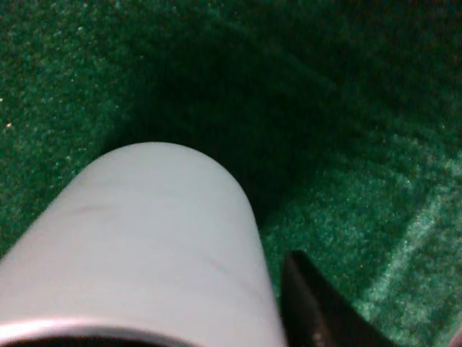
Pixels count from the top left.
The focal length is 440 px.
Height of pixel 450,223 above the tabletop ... 0 cm
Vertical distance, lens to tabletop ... 15 cm
